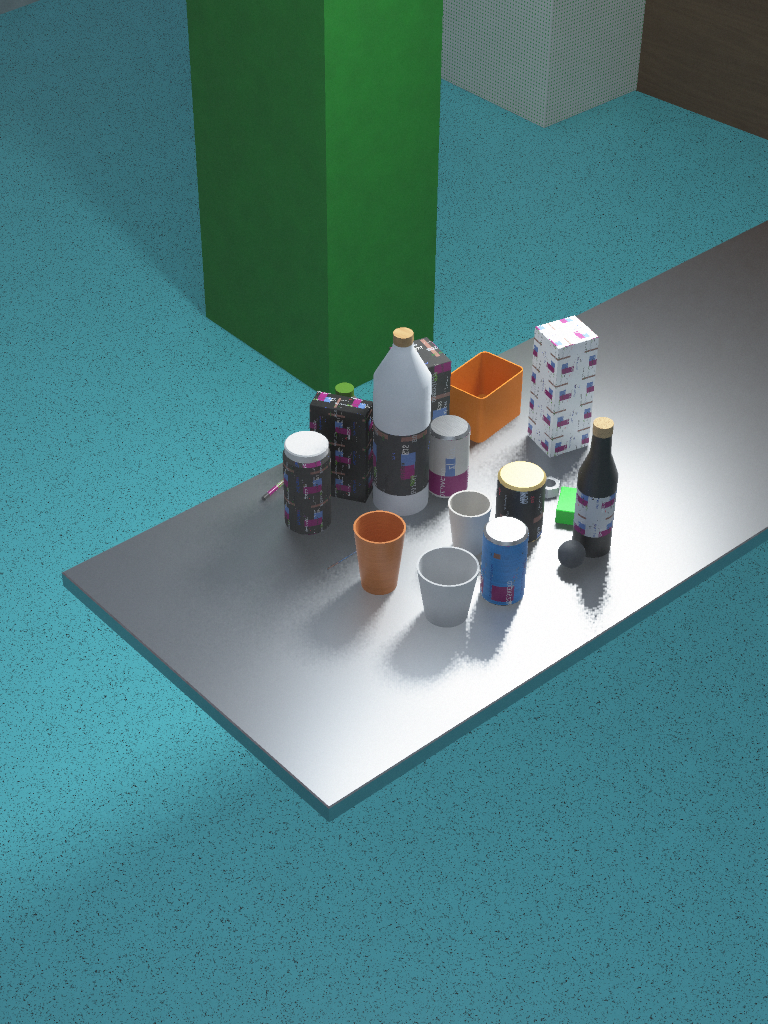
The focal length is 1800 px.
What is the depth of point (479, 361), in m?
3.029
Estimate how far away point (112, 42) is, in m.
5.978
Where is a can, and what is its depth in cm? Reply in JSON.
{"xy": [448, 455], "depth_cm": 279.3}
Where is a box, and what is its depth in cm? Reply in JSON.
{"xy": [346, 442], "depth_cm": 277.8}
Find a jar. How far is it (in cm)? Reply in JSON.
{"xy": [307, 482], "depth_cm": 270.7}
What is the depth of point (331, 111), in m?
3.888
